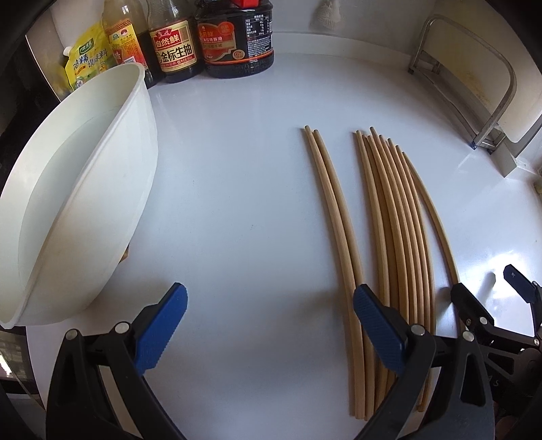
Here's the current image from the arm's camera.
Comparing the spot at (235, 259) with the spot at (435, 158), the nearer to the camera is the spot at (235, 259).
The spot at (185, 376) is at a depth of 10.0 cm.
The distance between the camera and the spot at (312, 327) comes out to 11.3 cm.
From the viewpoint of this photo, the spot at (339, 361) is 10.4 cm away.
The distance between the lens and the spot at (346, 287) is 12.0 cm.
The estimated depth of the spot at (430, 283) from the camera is 11.6 cm.
